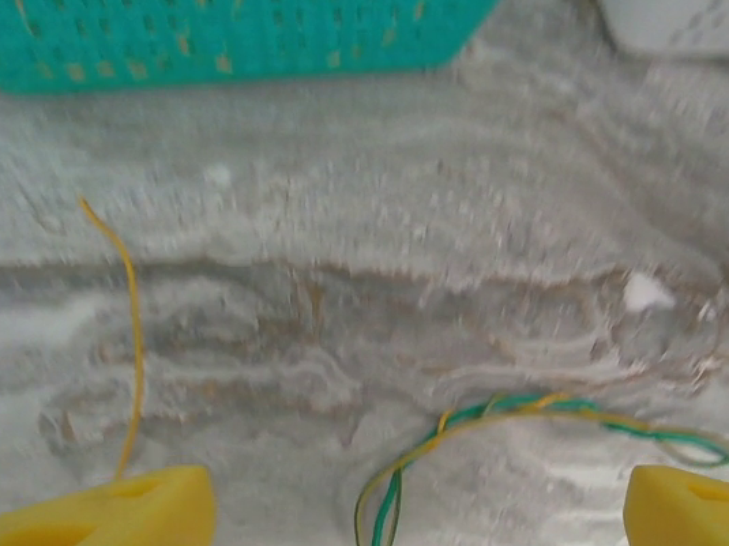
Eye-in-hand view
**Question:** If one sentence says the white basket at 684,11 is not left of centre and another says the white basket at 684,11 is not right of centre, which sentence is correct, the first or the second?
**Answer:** the first

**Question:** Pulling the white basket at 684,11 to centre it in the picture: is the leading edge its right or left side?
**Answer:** left

